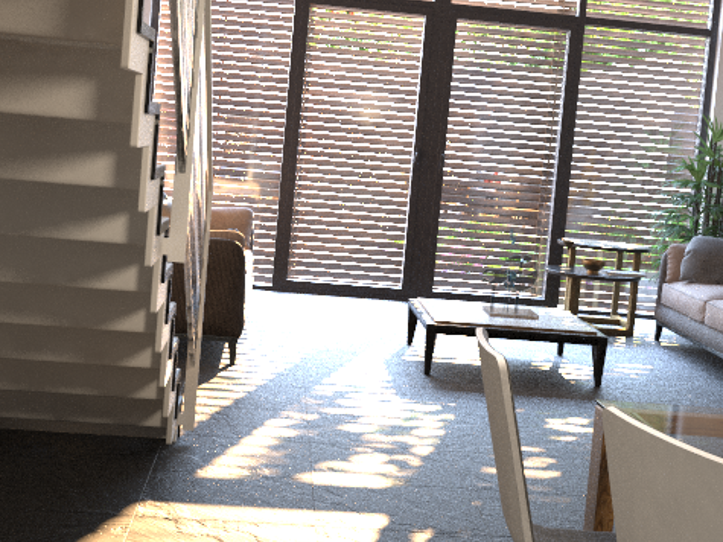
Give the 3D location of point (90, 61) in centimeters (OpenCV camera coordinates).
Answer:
(-63, -49, 316)

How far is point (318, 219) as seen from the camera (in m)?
10.9

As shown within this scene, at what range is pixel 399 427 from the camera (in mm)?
6215

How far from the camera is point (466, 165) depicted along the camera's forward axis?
1092 centimetres

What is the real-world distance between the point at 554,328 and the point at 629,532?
5.56 meters

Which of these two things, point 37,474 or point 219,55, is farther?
point 219,55

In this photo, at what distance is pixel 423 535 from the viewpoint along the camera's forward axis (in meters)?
4.57

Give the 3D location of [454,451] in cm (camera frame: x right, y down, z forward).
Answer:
(40, 78, 582)

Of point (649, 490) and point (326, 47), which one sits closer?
point (649, 490)

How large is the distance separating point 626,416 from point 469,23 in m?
8.94

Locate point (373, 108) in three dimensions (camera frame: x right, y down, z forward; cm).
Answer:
(10, -131, 1083)

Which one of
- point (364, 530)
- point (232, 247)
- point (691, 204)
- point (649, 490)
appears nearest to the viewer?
point (649, 490)

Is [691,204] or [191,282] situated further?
[691,204]

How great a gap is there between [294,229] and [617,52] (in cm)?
300

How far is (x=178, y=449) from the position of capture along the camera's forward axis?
215 inches

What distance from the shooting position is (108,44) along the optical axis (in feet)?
9.59

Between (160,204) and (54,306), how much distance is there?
770 millimetres

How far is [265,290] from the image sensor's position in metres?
10.9

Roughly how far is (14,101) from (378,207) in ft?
25.6

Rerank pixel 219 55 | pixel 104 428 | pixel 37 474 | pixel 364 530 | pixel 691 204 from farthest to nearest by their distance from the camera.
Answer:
pixel 219 55 > pixel 691 204 > pixel 104 428 > pixel 37 474 > pixel 364 530

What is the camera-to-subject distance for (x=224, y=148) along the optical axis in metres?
10.8

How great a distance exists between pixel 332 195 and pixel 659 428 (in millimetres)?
7905

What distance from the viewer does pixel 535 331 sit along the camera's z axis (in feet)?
25.1
